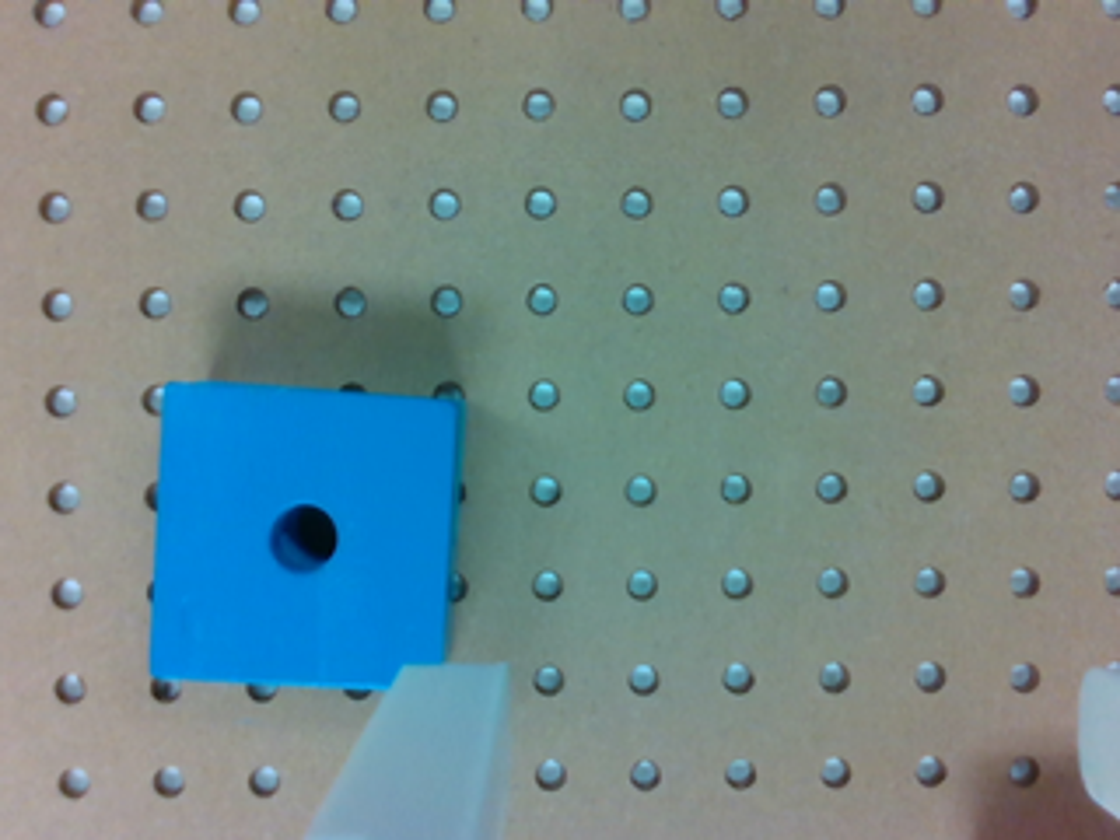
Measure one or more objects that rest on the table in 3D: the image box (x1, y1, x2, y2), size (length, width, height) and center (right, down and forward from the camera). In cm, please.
blue block: [150, 382, 466, 690]; [7.1, 7.1, 2.9]; [-6.1, 2.8, 27.2] cm

